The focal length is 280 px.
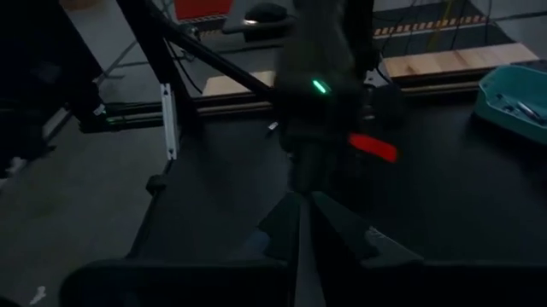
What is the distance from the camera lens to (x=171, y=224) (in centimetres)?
44.6

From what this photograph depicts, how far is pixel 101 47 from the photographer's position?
3.049m

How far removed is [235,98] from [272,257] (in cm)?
60.0

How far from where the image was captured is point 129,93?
2.444 metres

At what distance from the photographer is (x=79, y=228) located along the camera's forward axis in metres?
1.518

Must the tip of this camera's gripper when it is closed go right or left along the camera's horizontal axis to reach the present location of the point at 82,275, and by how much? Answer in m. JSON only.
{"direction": "left", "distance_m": 0.034}

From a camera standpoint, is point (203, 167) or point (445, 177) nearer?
point (445, 177)

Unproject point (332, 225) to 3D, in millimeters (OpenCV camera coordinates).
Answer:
(16, 20, 78)

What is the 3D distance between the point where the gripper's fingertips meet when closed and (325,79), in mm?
148

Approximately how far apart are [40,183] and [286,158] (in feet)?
6.788

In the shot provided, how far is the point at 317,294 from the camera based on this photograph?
0.341m

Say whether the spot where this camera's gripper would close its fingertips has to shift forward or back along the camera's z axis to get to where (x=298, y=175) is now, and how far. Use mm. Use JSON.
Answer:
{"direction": "forward", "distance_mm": 177}

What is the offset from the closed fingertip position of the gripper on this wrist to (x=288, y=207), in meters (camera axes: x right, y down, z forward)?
(-0.006, -0.001, -0.021)

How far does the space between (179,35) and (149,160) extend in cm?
150.5

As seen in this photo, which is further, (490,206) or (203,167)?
(203,167)

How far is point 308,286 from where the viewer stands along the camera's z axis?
0.348 meters

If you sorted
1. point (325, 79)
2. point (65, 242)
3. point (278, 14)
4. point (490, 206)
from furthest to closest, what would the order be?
1. point (65, 242)
2. point (278, 14)
3. point (490, 206)
4. point (325, 79)

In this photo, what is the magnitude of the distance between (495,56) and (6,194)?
2594 millimetres

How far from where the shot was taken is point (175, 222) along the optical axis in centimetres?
44.8

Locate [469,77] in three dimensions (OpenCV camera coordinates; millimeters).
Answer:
(400, -158, 565)

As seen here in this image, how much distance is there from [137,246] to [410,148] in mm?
475

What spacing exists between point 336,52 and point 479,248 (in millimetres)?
315

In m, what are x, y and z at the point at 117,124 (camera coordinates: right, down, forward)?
(-0.379, -0.072, 0.661)

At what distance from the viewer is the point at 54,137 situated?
85.70 inches

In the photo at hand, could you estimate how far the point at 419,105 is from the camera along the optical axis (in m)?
0.545

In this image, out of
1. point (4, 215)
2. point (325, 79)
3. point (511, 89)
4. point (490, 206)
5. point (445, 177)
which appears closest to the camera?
point (325, 79)

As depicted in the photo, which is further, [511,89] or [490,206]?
[511,89]
